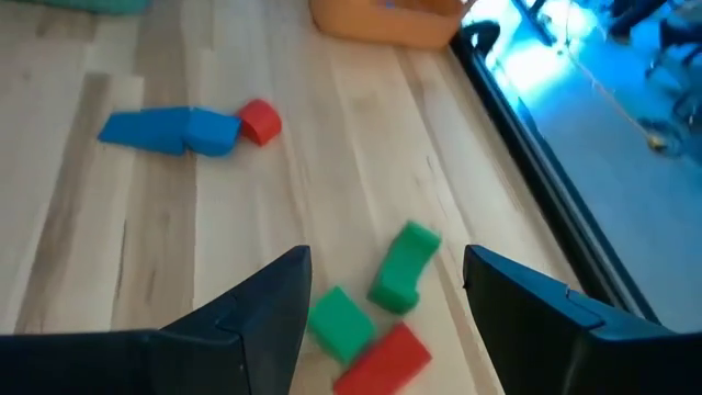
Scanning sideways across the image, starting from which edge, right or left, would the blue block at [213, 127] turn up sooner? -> Left
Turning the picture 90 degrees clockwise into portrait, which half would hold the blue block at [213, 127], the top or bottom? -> Top
